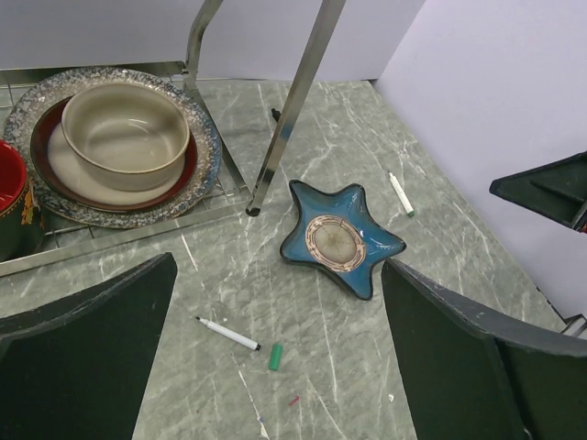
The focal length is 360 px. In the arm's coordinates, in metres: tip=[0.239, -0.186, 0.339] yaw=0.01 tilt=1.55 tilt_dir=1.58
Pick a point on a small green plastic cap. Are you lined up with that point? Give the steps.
Small green plastic cap: pixel (276, 352)
Spot straight below the gripper: (185, 409)
Offset right in the picture ≈ 0.100 m
Offset up in the picture ≈ 0.073 m
Picture right, in the arm's axes = (cos(yaw), sin(yaw)) = (cos(0.01), sin(0.01)) = (1.000, 0.010)
Picture up, in the arm's axes = (-sin(yaw), cos(yaw)) = (-0.010, 1.000)
Move = offset right × picture right + offset up × picture up = 0.100 × (1.000, 0.010) + 0.073 × (-0.010, 1.000) = (0.099, 0.074) m
Goal = tip + move = (0.239, -0.186) + (0.099, 0.074) = (0.338, -0.112) m
Length of the move = √(0.099² + 0.074²) = 0.124 m
Lined up (within 0.02 m)? 0.124 ≥ 0.02, so no
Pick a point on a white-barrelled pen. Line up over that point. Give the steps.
White-barrelled pen: pixel (213, 325)
Spot straight below the gripper: (185, 409)
Offset right in the picture ≈ 0.015 m
Offset up in the picture ≈ 0.095 m
Picture right, in the arm's axes = (cos(yaw), sin(yaw)) = (cos(0.01), sin(0.01)) = (1.000, 0.010)
Picture up, in the arm's axes = (-sin(yaw), cos(yaw)) = (-0.010, 1.000)
Move = offset right × picture right + offset up × picture up = 0.015 × (1.000, 0.010) + 0.095 × (-0.010, 1.000) = (0.014, 0.095) m
Goal = tip + move = (0.239, -0.186) + (0.014, 0.095) = (0.253, -0.091) m
Length of the move = √(0.014² + 0.095²) = 0.096 m
Lined up before moving (within 0.02 m)? 0.096 ≥ 0.02, so no
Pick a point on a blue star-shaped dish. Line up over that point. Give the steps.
Blue star-shaped dish: pixel (315, 243)
Spot straight below the gripper: (185, 409)
Offset right in the picture ≈ 0.151 m
Offset up in the picture ≈ 0.247 m
Picture right, in the arm's axes = (cos(yaw), sin(yaw)) = (cos(0.01), sin(0.01)) = (1.000, 0.010)
Picture up, in the arm's axes = (-sin(yaw), cos(yaw)) = (-0.010, 1.000)
Move = offset right × picture right + offset up × picture up = 0.151 × (1.000, 0.010) + 0.247 × (-0.010, 1.000) = (0.149, 0.249) m
Goal = tip + move = (0.239, -0.186) + (0.149, 0.249) = (0.388, 0.063) m
Length of the move = √(0.149² + 0.249²) = 0.290 m
Lined up before moving (within 0.02 m)? 0.290 ≥ 0.02, so no
